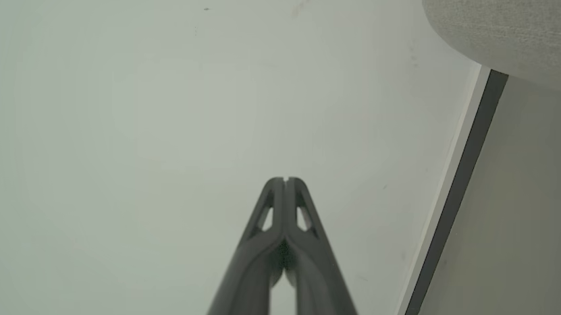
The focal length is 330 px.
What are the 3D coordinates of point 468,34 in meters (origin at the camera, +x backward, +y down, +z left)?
(-0.291, -0.111, -0.168)

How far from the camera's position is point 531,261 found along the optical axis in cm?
56.8

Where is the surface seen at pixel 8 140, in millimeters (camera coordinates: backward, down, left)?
(-645, -33, 540)

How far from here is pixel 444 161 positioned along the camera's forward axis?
2.387ft

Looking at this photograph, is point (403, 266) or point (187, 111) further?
point (403, 266)

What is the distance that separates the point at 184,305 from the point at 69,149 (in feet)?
1.568

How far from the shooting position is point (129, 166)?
2.247 ft

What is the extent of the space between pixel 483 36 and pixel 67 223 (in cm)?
83.2

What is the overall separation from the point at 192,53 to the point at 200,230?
391 millimetres

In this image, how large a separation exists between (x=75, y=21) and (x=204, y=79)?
0.770 ft

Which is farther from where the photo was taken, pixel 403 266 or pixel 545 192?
pixel 403 266

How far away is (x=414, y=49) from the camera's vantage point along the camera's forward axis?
624 millimetres

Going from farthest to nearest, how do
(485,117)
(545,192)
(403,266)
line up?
(403,266) → (485,117) → (545,192)

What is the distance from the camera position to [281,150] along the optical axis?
27.15 inches

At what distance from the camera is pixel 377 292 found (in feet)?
2.875

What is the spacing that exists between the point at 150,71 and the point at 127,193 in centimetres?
27.1

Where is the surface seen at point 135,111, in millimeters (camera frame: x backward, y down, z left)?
(-640, -88, 283)

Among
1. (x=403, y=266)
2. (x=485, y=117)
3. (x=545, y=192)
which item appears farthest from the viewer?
(x=403, y=266)

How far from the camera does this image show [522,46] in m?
0.231

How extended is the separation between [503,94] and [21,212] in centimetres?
106.0

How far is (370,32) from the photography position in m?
0.606

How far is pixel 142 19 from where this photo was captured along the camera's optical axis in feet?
1.887

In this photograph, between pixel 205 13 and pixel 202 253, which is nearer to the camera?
pixel 205 13
